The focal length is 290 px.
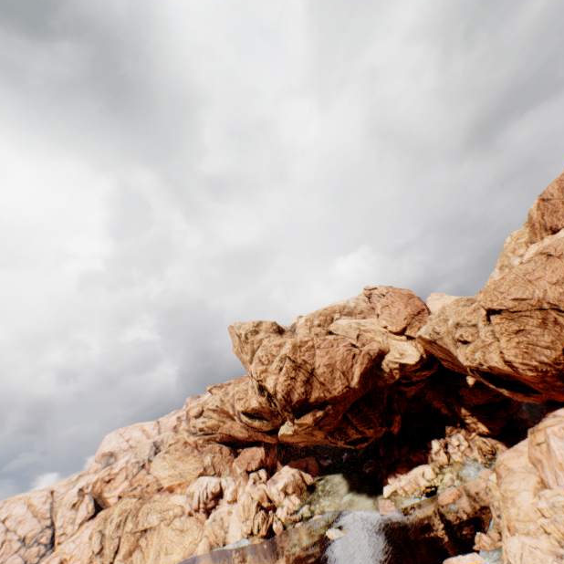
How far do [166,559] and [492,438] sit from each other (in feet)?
252

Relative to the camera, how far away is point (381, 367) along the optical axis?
5517 cm

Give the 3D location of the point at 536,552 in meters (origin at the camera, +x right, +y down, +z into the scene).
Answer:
(18.78, 20.08, 21.30)

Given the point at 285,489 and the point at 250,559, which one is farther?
the point at 285,489

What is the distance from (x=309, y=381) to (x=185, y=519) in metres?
58.8

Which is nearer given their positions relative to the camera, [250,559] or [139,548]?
[250,559]

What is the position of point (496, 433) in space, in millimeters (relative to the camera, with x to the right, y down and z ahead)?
(44290, 31565, 59517)

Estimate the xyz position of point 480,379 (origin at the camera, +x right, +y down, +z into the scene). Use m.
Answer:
(25.86, 12.84, 37.66)

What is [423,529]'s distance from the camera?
4183cm

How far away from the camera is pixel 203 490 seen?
3033 inches

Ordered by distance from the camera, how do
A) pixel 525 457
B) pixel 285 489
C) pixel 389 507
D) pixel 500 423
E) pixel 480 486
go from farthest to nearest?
pixel 285 489 → pixel 500 423 → pixel 389 507 → pixel 480 486 → pixel 525 457

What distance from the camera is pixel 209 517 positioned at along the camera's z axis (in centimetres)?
7495

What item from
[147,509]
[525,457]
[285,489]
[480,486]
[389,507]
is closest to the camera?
[525,457]

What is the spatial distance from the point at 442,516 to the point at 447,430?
20639 millimetres

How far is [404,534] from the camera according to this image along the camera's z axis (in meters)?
42.4

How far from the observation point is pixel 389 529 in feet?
149

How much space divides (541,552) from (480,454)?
43.4 metres

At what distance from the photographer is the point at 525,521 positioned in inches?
979

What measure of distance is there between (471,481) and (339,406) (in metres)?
26.8

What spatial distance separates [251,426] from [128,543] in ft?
134

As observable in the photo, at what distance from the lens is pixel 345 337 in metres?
58.8

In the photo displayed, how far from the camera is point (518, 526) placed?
25.1 meters
